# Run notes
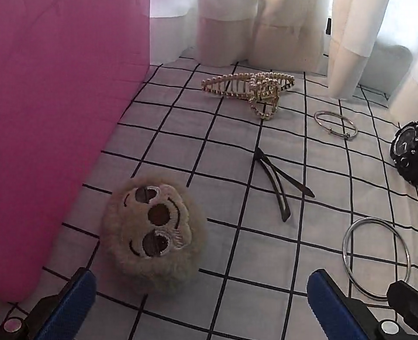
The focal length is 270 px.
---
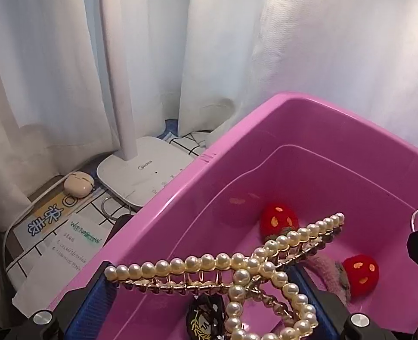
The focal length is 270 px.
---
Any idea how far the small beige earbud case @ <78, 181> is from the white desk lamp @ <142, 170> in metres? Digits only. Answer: 0.109
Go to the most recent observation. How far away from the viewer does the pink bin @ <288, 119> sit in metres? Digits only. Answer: 0.288
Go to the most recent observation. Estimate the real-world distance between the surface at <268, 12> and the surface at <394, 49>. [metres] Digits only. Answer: 0.166
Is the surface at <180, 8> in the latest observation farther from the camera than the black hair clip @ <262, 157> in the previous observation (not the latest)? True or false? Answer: true
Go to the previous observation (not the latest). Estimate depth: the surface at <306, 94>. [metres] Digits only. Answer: 0.305
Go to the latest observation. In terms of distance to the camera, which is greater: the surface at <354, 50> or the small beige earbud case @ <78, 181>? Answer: small beige earbud case @ <78, 181>
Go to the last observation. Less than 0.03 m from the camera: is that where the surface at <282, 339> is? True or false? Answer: false
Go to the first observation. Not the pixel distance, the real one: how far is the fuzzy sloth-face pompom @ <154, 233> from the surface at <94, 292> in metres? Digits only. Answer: 0.050
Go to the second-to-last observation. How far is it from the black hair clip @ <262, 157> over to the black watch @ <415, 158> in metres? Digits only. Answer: 0.162
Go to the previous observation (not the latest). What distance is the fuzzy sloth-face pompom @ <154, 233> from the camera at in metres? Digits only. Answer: 0.142
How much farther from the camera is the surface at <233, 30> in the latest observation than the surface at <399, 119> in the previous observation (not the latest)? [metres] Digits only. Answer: 0.084
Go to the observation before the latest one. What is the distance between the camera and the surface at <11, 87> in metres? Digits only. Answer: 0.094
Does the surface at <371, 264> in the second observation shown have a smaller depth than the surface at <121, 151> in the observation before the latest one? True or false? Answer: false
